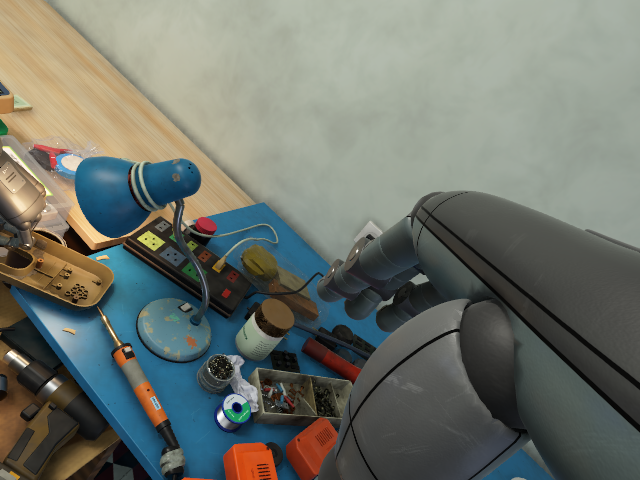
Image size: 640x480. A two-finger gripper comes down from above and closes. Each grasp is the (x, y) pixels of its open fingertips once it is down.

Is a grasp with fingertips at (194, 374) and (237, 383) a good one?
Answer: Yes

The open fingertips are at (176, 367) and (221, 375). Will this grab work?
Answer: No

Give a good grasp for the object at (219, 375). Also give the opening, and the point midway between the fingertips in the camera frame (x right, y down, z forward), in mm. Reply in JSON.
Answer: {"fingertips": [[199, 360], [232, 387]], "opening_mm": 76, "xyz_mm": [-188, 243, 748]}

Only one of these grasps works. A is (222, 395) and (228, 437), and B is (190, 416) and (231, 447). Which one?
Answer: A

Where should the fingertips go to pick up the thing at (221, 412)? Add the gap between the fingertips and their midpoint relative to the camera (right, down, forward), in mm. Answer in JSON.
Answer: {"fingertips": [[214, 399], [245, 431]], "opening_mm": 76, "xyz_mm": [-157, 306, 721]}

